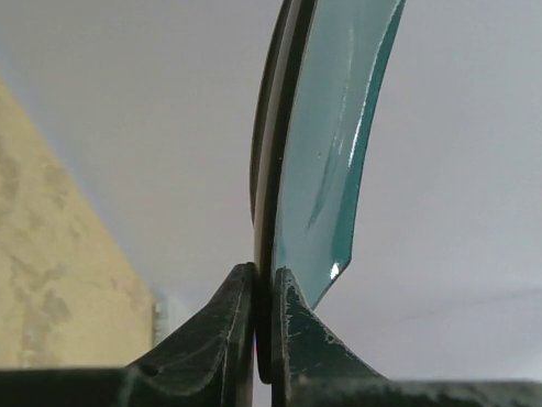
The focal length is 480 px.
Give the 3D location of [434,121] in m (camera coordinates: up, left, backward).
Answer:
(0.122, -0.245, -0.695)

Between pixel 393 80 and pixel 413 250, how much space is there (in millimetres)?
403

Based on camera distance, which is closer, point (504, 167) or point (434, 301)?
point (504, 167)

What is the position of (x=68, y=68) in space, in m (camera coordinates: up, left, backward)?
(0.165, 0.247, -0.584)

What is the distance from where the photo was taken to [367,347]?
1.11m

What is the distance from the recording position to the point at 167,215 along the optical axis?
0.79 m

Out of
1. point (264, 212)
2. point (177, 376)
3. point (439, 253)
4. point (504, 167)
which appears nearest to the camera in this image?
point (177, 376)

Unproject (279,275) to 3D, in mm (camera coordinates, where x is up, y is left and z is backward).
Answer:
(-19, -2, -127)

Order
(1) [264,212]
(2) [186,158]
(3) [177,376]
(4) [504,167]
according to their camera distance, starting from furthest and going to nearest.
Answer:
(4) [504,167]
(2) [186,158]
(1) [264,212]
(3) [177,376]

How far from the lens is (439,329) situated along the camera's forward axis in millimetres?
1093

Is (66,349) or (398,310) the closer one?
(66,349)

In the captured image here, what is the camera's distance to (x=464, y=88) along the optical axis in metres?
0.66

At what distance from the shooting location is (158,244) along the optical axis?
0.84 meters

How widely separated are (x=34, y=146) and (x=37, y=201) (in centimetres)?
7.4

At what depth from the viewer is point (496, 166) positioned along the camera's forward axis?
779mm

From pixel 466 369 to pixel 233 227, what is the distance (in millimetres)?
610

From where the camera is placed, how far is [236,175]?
29.33 inches

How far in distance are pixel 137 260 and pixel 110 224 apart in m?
0.10

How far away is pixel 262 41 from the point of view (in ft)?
1.93

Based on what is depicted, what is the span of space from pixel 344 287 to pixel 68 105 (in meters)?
0.63

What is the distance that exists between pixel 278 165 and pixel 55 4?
0.52m

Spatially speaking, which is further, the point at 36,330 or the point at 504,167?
the point at 504,167

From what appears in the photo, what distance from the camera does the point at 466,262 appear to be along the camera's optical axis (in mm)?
975
